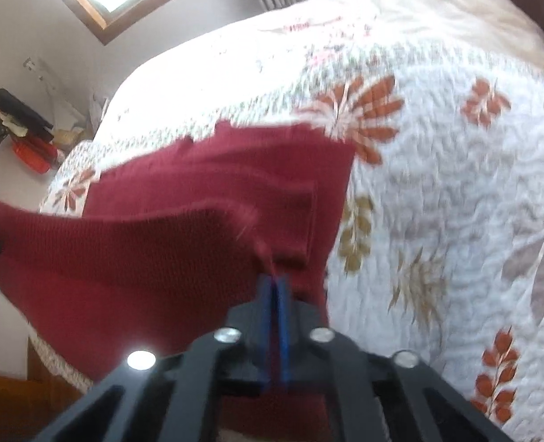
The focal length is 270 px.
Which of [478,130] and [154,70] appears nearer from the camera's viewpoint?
[478,130]

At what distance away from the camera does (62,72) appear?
1808 mm

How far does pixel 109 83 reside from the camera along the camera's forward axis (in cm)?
201.9

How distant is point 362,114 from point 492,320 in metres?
0.287

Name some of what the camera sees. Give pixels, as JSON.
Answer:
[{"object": "coat stand", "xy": [5, 120]}]

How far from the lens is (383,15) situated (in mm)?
613

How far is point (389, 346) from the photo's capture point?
0.849 ft

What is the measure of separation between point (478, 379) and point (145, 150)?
64.7 centimetres

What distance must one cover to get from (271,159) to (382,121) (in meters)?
0.152

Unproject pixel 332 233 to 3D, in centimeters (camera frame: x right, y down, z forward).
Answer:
(6.0, 1.3, 26.9)

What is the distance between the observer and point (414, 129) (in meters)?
0.283

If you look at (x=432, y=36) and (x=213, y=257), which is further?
(x=432, y=36)

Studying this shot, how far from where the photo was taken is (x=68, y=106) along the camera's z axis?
2166 millimetres

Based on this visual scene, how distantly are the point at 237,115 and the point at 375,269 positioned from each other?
0.391 metres

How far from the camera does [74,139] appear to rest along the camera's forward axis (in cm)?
217.4

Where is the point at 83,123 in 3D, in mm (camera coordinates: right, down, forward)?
(-2100, -1067, 2353)

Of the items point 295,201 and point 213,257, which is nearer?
point 213,257

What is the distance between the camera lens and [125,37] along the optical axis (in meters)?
1.606
